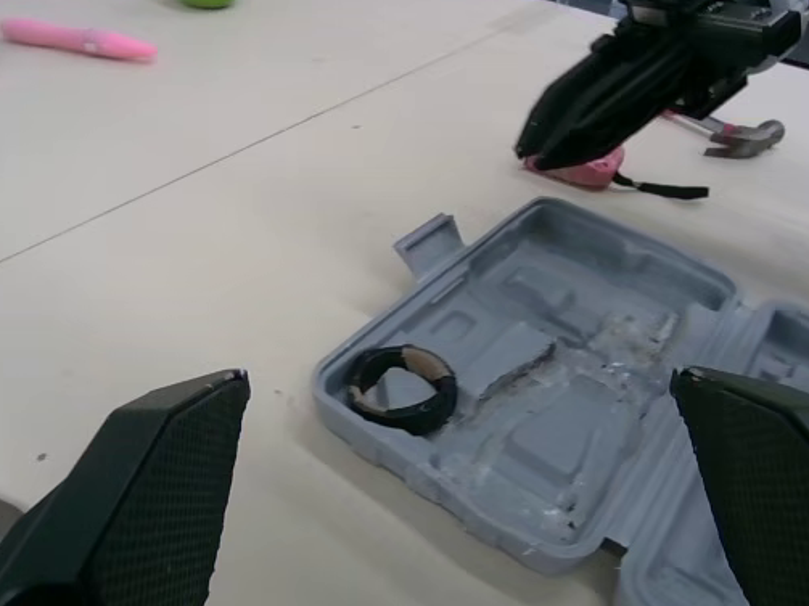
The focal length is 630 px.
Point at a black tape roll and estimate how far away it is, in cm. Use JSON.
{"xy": [423, 417], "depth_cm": 23.7}
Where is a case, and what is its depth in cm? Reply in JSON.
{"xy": [563, 319], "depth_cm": 29.4}
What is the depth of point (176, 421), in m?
0.076
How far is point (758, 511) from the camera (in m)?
0.080
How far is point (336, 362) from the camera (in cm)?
25.0
